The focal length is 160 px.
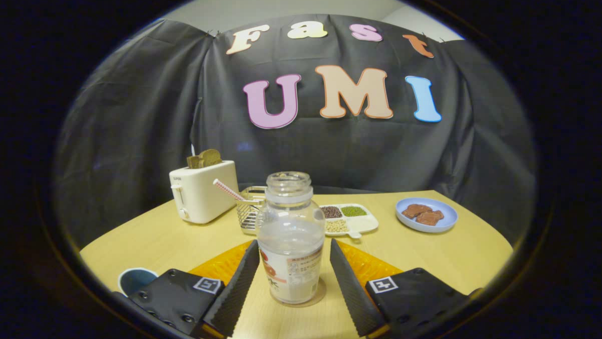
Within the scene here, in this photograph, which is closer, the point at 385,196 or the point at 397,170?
the point at 385,196

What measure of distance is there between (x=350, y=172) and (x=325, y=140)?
188 millimetres

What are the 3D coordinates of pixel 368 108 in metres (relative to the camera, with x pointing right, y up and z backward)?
(0.287, 0.304, -0.625)

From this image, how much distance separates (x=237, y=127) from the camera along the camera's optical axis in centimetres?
77.3

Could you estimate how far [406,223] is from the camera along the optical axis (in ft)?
0.926

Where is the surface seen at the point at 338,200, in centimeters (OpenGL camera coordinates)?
(11.6, -10.7, -48.8)

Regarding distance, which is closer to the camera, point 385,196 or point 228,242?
point 228,242

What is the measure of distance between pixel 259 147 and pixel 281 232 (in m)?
0.705

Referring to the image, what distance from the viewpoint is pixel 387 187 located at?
2.142 feet

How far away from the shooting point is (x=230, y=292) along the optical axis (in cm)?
5.7

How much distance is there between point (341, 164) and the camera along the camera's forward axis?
27.12 inches

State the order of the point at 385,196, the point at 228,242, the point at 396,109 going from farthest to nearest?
the point at 396,109 > the point at 385,196 > the point at 228,242

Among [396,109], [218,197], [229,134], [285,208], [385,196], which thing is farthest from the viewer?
[229,134]

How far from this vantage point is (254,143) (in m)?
0.766

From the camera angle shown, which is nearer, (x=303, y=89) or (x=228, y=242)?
(x=228, y=242)

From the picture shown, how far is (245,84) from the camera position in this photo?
72.6cm

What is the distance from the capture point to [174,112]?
0.650 meters

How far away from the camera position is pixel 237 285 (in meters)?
0.069

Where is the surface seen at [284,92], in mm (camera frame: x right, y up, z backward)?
(-74, 415, -690)

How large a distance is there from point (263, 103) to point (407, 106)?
2.210 feet

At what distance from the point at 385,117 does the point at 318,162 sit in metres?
0.380

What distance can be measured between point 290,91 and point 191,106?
0.585 m
